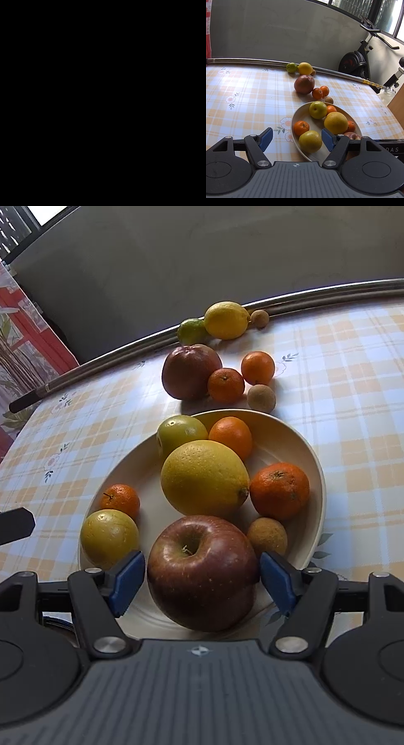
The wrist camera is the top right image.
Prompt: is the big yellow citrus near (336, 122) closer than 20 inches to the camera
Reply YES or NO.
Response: YES.

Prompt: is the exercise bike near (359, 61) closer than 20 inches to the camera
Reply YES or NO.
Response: NO.

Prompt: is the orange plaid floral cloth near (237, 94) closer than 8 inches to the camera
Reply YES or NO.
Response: NO.

